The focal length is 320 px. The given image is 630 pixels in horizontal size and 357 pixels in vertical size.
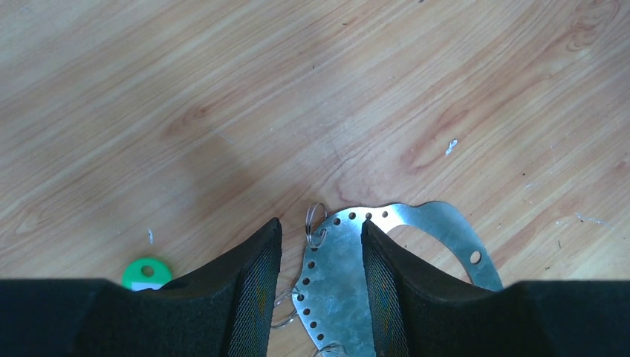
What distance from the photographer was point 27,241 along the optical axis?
0.14m

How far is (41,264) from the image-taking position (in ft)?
0.46

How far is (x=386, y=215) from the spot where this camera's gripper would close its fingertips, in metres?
0.05

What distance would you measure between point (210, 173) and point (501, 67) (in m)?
0.17

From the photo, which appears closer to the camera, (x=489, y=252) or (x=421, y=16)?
(x=421, y=16)

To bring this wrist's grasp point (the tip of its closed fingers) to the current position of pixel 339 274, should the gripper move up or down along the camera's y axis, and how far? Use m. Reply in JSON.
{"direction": "down", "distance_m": 0.033}

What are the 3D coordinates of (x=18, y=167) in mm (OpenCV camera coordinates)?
(-124, -6, 130)

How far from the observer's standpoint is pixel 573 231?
0.738 ft

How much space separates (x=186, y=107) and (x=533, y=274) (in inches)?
9.63

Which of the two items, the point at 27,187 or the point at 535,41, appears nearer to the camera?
the point at 27,187

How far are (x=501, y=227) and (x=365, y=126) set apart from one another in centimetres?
11.7

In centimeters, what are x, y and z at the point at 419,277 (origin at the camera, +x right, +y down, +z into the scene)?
(2.5, 2.4, 8.1)

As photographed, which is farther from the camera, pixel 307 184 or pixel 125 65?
pixel 307 184

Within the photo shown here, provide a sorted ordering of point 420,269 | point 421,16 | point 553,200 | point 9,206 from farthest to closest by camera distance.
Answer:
point 553,200 → point 421,16 → point 9,206 → point 420,269

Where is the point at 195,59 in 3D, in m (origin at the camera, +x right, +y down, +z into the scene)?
(-0.055, -0.054, 0.140)

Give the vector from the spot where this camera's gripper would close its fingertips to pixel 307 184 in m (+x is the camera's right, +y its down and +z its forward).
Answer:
(-0.006, -0.017, 0.016)

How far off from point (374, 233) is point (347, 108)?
2.75 inches

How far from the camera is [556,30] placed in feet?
0.62

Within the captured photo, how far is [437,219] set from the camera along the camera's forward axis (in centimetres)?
19.1

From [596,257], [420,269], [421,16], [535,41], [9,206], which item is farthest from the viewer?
[596,257]

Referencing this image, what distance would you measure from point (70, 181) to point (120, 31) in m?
0.07

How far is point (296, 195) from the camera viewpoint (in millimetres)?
165

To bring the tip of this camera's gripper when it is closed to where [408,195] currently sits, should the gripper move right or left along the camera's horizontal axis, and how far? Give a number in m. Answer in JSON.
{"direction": "right", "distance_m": 0.051}

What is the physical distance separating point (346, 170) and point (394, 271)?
9.0cm

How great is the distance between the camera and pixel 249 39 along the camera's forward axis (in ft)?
0.48

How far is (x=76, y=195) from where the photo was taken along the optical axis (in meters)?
0.14

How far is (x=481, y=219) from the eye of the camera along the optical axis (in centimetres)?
20.0
